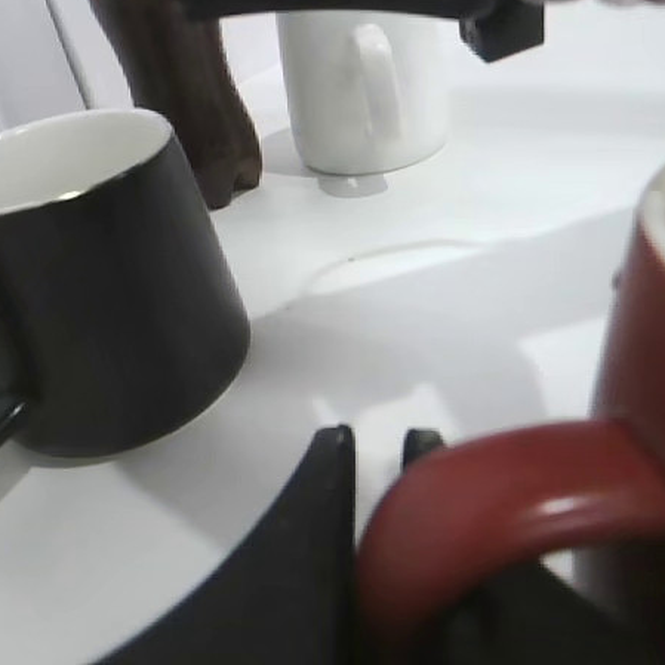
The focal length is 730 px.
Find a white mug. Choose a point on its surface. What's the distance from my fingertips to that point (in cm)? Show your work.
Where the fingertips would meet: pixel (376, 499), depth ≈ 12.0 cm
White mug: pixel (360, 88), depth ≈ 35.5 cm
Ahead = object depth − fingertip depth = 35.5 − 12.0 = 23.5 cm
Right of the fingertips ≈ -0.3 cm
Down from the fingertips ≈ -13.1 cm
Distance = √(ahead² + right² + down²) = √(23.5² + (-0.3)² + (-13.1)²) = 26.9 cm
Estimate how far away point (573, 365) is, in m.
0.234
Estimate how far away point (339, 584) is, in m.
0.078
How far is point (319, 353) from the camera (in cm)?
26.1
